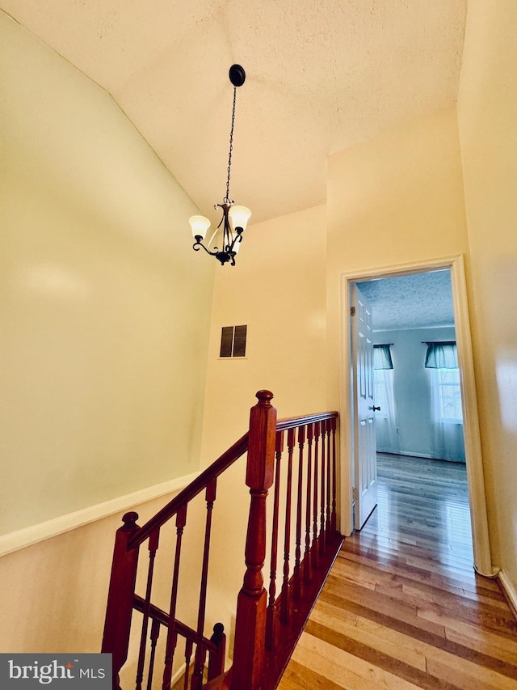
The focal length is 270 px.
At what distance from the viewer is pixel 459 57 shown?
6.73ft

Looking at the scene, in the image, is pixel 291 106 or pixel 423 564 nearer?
pixel 423 564

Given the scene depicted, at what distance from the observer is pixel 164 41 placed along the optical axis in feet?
7.28

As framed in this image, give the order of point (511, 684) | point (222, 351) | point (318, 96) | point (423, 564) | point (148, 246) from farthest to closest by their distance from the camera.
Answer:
point (222, 351), point (148, 246), point (318, 96), point (423, 564), point (511, 684)

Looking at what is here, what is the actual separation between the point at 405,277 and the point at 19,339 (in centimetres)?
416

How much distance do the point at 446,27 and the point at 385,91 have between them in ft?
1.51

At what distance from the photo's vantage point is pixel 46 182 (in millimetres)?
2119

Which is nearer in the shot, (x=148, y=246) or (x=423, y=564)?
(x=423, y=564)

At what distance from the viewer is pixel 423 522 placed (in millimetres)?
2441

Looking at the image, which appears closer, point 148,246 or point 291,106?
point 291,106

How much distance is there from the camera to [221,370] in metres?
3.60

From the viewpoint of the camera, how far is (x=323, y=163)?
289 cm

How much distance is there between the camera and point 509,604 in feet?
4.71

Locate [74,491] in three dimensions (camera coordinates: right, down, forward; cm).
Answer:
(-150, 119, 223)

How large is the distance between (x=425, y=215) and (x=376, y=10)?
1.43 meters

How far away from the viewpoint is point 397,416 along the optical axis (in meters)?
5.98

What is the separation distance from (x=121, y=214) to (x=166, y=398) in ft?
6.46

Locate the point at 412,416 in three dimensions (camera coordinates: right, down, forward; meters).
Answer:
(3.30, 1.54, 5.84)

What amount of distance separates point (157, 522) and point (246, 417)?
1.89 meters

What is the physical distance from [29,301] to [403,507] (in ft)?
12.5

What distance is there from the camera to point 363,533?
2188 mm

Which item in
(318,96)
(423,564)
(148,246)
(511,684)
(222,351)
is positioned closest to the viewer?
(511,684)

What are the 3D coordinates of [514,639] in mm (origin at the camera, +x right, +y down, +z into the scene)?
(1171, 1346, 1249)
